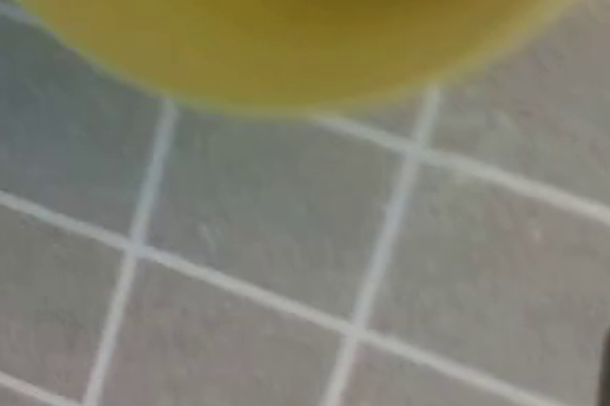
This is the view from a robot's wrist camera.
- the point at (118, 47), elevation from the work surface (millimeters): 42
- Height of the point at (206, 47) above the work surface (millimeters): 27
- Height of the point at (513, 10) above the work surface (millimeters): 45
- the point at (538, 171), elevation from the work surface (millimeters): 0
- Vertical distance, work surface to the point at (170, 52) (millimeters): 35
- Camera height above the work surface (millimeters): 238
